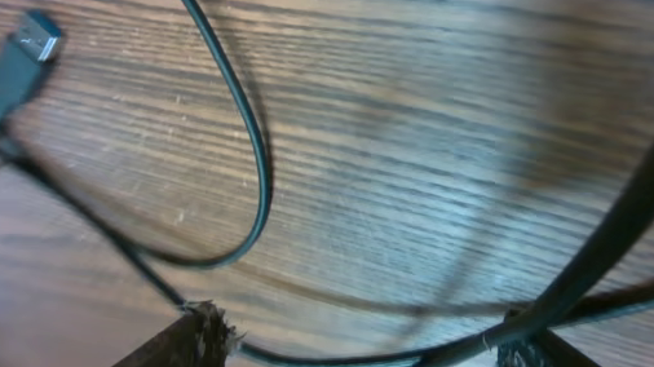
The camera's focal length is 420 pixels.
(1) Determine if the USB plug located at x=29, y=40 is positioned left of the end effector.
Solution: yes
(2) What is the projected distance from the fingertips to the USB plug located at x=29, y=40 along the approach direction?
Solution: 0.088 m along the approach axis.
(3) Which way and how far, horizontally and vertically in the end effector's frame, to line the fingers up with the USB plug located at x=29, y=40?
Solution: The gripper should go 0.126 m left and 0.053 m up.
